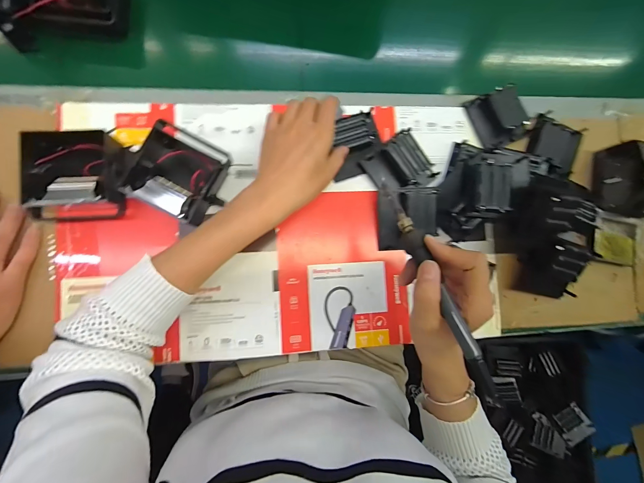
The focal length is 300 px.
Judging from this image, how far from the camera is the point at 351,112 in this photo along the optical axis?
1.260 feet

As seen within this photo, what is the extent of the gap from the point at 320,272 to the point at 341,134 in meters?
0.178

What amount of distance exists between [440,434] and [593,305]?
0.996 feet

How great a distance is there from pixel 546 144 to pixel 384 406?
429 millimetres

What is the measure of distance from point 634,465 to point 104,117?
6.972ft

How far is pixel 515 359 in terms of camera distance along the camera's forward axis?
0.828m

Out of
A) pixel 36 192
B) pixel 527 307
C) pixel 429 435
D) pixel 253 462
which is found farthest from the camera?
pixel 527 307

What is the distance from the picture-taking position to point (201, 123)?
373 mm

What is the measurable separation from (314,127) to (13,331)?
15.90 inches

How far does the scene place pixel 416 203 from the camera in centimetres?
37.4

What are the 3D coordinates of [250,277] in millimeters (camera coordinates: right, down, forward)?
(-89, 44, 366)

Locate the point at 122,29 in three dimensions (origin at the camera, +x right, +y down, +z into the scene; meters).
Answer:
(-0.252, -0.268, 0.373)

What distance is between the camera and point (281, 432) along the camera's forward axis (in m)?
0.255

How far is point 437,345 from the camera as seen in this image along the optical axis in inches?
11.13

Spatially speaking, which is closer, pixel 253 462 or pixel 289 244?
pixel 253 462

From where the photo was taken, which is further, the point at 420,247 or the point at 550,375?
the point at 550,375

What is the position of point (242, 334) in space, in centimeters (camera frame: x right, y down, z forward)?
(-9.7, 11.4, 35.9)

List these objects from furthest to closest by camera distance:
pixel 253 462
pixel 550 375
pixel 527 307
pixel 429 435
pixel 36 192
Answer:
pixel 550 375 → pixel 527 307 → pixel 429 435 → pixel 36 192 → pixel 253 462

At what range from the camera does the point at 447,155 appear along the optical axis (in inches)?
15.96

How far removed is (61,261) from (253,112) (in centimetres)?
28.8

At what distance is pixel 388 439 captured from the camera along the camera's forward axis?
0.913 feet

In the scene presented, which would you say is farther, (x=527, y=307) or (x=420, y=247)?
(x=527, y=307)

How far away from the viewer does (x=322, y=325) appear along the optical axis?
14.62 inches
